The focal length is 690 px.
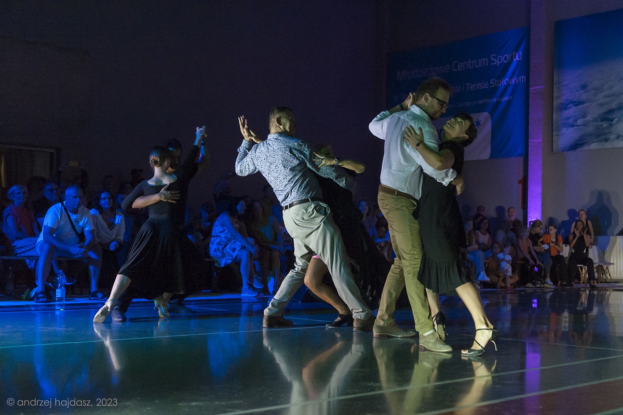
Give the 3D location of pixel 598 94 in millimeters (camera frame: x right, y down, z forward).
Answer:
(5765, -2271, 13914)

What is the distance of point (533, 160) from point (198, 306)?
32.4ft

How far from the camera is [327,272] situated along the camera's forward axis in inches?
222

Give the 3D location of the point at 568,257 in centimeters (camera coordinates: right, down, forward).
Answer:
(521, 101, 1406)

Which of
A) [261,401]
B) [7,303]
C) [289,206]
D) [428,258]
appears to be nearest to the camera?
[261,401]

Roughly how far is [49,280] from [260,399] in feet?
22.4

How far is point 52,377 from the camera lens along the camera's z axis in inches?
118

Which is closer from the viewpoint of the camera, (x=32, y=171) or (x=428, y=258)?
(x=428, y=258)

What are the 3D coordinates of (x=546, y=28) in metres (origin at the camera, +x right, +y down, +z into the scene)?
(4.97, -3.77, 14.64)

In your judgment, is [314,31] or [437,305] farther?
[314,31]

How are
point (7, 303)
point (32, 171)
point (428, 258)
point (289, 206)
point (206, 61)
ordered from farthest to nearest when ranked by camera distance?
point (206, 61), point (32, 171), point (7, 303), point (289, 206), point (428, 258)

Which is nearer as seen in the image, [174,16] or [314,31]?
[174,16]

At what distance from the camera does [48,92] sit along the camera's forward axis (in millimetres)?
11367

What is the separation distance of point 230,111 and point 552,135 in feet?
22.3

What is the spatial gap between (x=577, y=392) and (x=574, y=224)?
11265mm

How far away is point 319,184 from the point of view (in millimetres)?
5098

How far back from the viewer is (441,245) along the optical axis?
12.9ft

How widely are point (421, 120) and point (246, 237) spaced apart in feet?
18.6

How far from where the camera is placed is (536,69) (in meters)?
14.6

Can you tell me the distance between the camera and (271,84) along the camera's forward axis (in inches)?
576

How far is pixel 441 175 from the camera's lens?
12.9ft

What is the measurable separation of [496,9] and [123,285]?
12729mm

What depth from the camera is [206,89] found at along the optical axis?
536 inches
